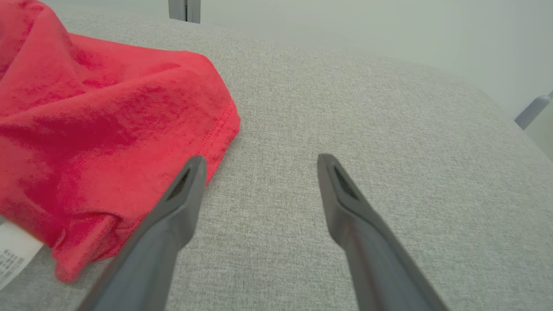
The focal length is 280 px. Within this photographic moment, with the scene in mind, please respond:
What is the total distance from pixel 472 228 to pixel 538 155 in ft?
0.598

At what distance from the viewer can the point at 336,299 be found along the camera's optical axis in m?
0.162

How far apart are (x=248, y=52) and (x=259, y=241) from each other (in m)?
0.234

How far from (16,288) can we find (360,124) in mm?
270

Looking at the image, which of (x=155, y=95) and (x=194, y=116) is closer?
(x=155, y=95)

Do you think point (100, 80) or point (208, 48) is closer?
point (100, 80)

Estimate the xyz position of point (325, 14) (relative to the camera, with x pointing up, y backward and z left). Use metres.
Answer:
(0.326, -0.635, -0.113)

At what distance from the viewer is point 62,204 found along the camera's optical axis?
0.134 metres

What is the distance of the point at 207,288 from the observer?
0.149 meters

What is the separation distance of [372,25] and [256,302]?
674 millimetres

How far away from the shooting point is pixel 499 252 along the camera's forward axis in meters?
0.211

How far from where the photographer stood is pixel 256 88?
0.269 meters

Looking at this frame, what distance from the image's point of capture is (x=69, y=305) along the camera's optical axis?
0.419 ft

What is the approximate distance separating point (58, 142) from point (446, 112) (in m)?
0.366

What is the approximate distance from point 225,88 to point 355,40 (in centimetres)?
57.0

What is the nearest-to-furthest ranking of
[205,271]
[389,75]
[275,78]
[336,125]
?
[205,271], [336,125], [275,78], [389,75]

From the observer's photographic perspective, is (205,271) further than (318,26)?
No

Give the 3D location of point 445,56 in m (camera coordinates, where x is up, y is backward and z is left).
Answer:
(0.247, -0.708, -0.418)

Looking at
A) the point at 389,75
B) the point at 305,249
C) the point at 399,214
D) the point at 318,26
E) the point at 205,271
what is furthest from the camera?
the point at 318,26

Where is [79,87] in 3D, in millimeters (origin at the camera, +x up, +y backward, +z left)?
(46, -172, 132)

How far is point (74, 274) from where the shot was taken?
12.8 centimetres

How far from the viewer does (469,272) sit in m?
0.194

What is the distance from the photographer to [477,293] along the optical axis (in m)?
0.187
